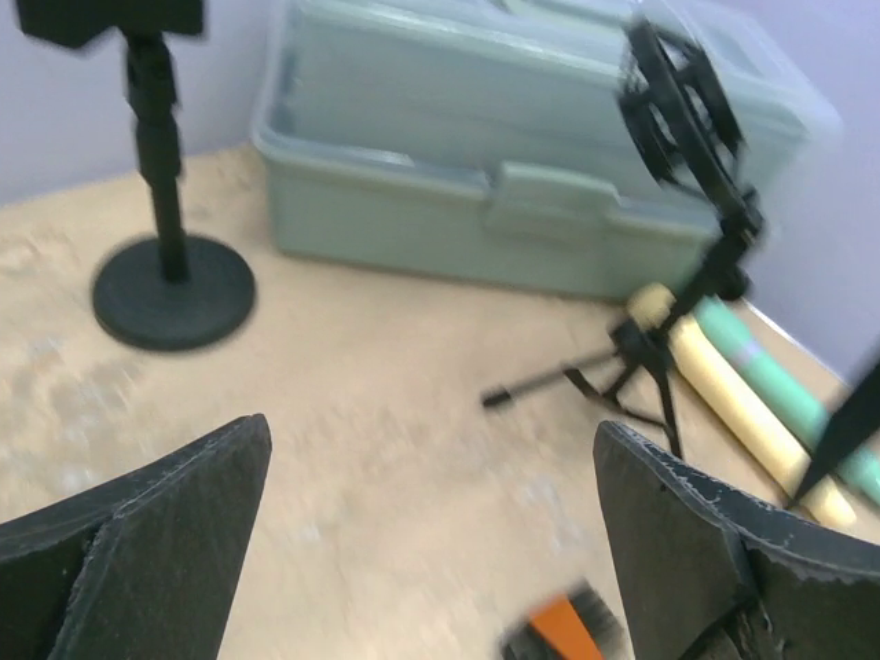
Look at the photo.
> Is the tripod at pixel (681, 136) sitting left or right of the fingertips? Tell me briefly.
I'd say right.
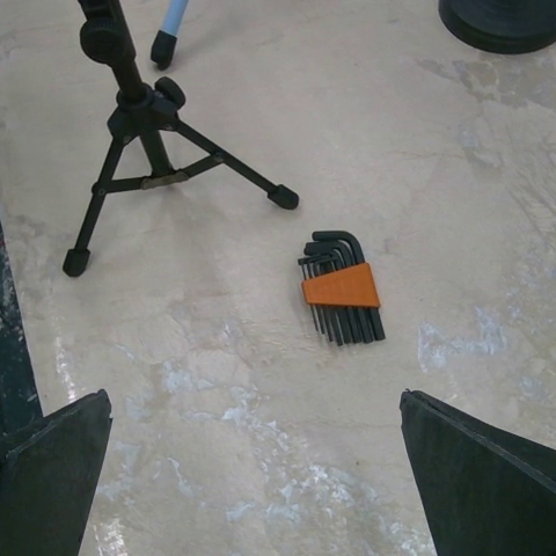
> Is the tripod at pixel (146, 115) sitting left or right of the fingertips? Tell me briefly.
I'd say left.
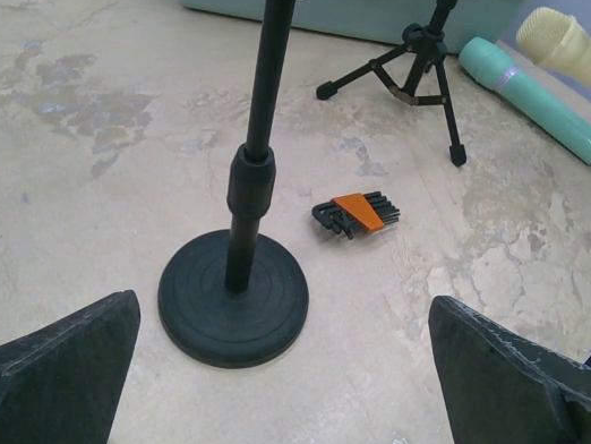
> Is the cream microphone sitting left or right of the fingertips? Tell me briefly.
I'd say right.
